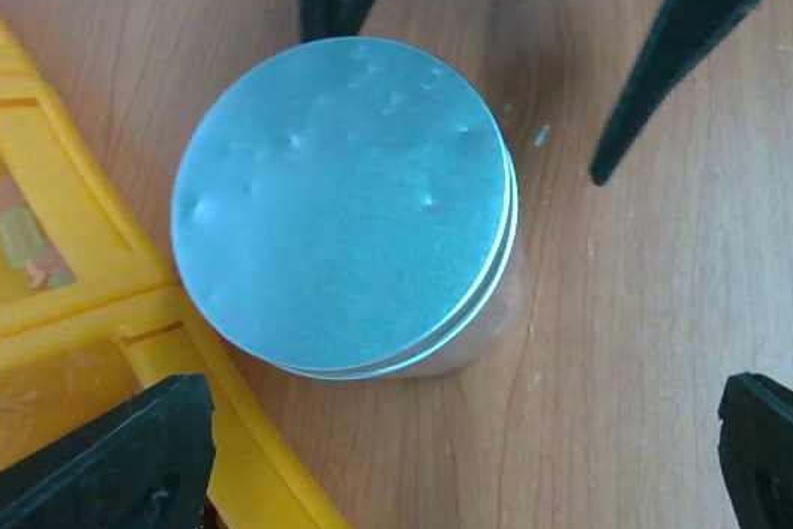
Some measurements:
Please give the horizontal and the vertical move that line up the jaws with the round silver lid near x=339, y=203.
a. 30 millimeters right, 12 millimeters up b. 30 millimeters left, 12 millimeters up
b
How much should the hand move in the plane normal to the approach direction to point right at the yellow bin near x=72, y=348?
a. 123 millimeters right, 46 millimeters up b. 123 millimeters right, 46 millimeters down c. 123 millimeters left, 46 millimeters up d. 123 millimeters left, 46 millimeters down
d
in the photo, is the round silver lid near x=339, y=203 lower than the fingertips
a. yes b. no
b
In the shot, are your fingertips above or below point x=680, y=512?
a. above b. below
a
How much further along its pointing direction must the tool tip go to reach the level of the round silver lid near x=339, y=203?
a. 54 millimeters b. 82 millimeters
a
